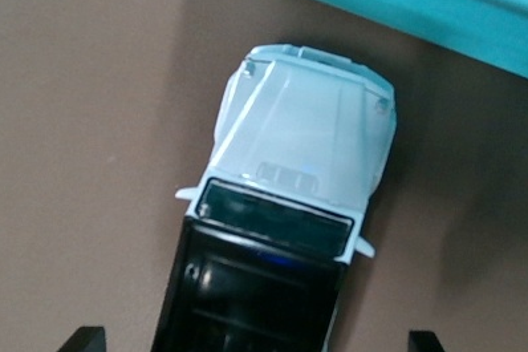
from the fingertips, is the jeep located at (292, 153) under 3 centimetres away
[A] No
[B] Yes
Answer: A
